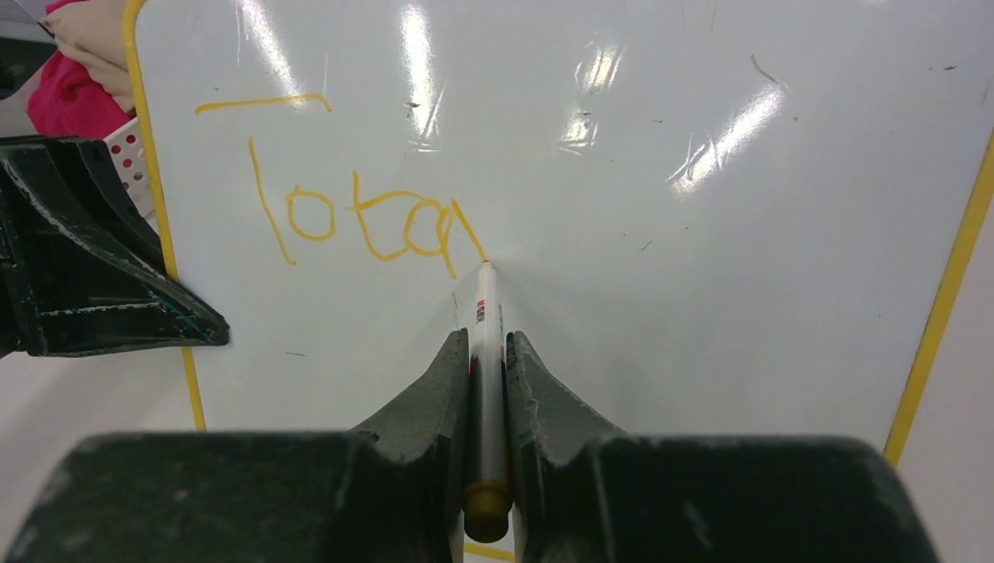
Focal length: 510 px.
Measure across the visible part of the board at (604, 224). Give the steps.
Real size ≈ 33.9 cm
Opposite edges: (160, 224), (959, 224)
Size in pixels = 959 - 160 = 799 px
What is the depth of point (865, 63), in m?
0.17
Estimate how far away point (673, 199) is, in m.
0.20
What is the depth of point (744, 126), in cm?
18.5
